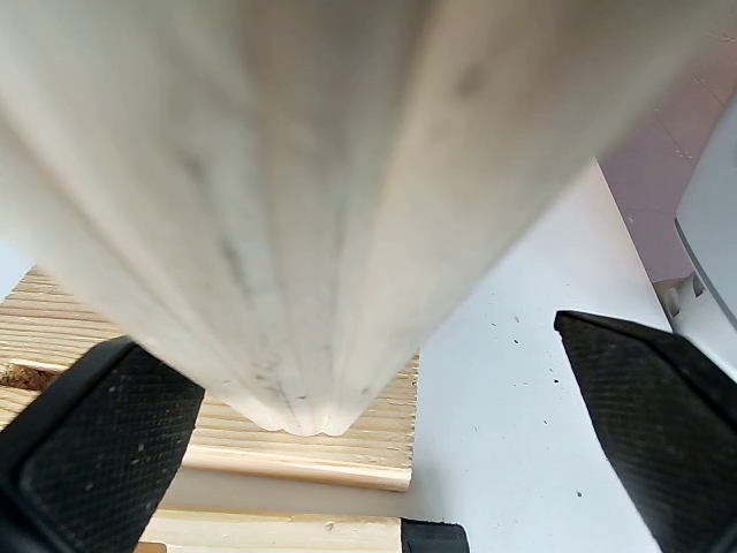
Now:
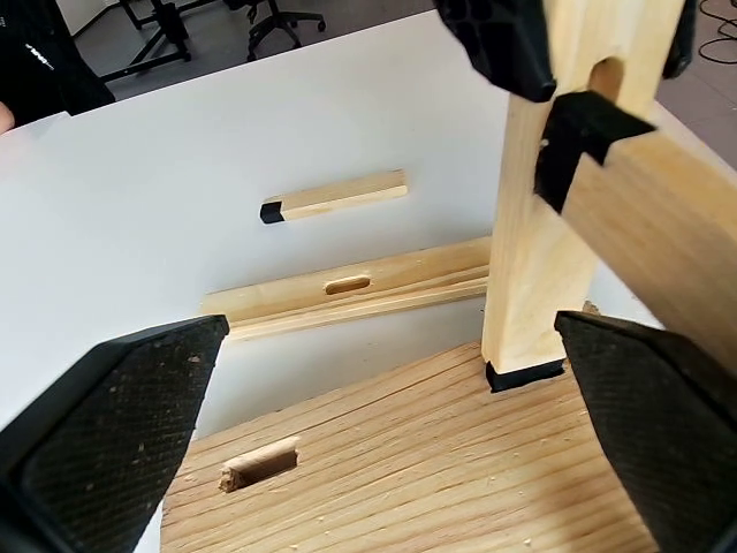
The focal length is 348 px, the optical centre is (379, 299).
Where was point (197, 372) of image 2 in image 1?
on the gripper
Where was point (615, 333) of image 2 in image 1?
on the gripper
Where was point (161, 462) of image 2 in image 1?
on the gripper
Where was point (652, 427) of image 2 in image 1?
on the gripper
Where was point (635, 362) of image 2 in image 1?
on the gripper
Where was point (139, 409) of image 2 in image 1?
on the gripper
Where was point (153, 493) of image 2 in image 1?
on the gripper
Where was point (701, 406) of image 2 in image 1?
on the gripper
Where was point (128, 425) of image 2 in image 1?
on the gripper
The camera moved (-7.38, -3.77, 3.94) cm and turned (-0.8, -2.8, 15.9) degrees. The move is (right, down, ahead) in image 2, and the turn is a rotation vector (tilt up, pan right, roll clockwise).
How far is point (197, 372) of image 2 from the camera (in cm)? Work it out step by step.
Match in image 1: it moves with the camera, so can't triangulate
Depth ≈ 8.2 cm
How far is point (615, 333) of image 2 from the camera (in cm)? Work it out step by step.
Match in image 1: it moves with the camera, so can't triangulate
Depth ≈ 7.1 cm
